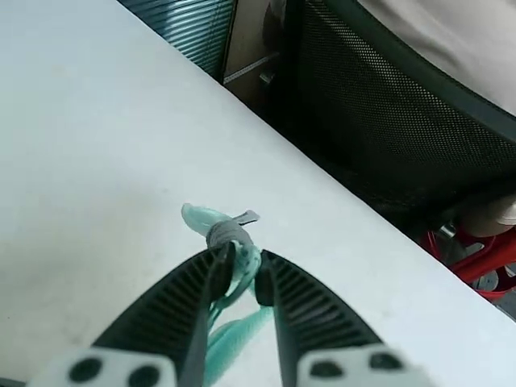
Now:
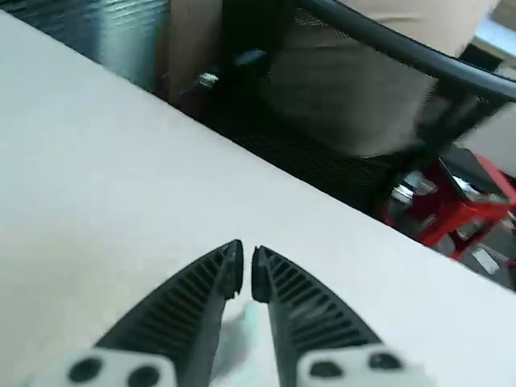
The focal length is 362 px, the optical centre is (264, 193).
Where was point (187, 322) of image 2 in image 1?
on the gripper
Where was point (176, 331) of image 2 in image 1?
on the gripper
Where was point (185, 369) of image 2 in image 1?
on the gripper
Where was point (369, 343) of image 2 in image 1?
on the gripper
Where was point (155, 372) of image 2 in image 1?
on the gripper
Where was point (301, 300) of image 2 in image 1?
on the gripper
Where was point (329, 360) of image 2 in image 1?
on the gripper
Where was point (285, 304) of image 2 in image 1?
on the gripper
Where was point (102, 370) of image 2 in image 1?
on the gripper
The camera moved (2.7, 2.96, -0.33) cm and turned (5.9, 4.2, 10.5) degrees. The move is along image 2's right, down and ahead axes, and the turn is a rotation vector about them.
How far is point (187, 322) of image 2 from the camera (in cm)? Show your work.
Match in image 1: it moves with the camera, so can't triangulate
Depth: about 9.6 cm
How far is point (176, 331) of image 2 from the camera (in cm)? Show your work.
Match in image 1: it moves with the camera, so can't triangulate
Depth: about 9.2 cm
